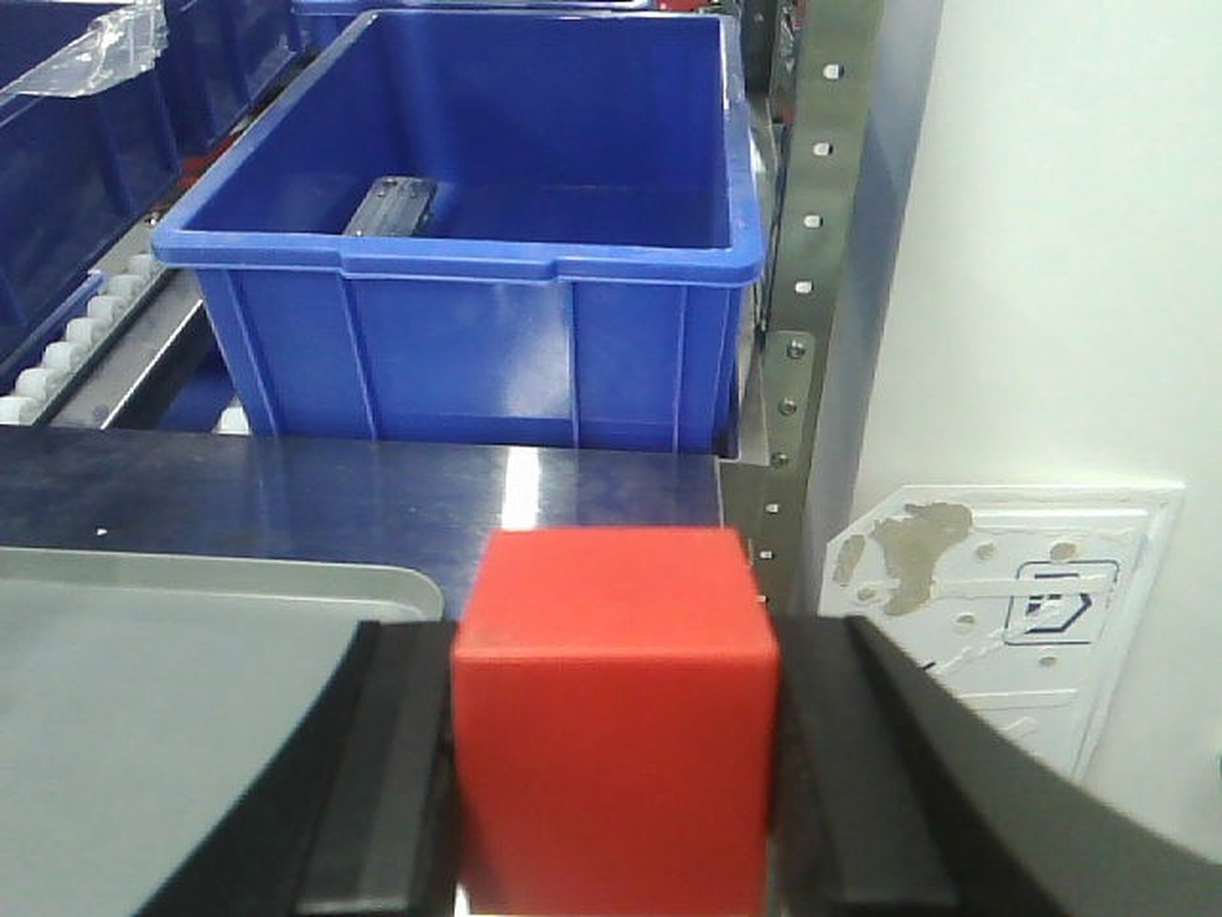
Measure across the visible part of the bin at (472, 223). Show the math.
Actual span ≈ 34.6 cm
Edges: (170, 210), (761, 236)
Span in pixels = √((761 − 170)² + (236 − 210)²) = 592 px
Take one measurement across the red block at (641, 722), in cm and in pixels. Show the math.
Actual span ≈ 3.2 cm
Edges: (455, 722), (772, 722)
Span in pixels = 772 − 455 = 317 px
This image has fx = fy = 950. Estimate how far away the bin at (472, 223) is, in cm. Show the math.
Depth = focal length × actual span / span in pixels = 950 × 34.6 / 592 = 55.5 cm
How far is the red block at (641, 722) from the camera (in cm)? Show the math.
Depth = focal length × actual span / span in pixels = 950 × 3.2 / 317 = 9.6 cm
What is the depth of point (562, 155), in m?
0.945
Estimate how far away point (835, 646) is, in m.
0.103
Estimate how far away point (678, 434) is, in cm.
60.6
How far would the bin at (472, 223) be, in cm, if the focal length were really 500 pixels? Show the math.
Depth = focal length × actual span / span in pixels = 500 × 34.6 / 592 = 29.2 cm
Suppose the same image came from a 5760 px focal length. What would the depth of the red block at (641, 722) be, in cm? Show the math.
Depth = focal length × actual span / span in pixels = 5760 × 3.2 / 317 = 58.1 cm
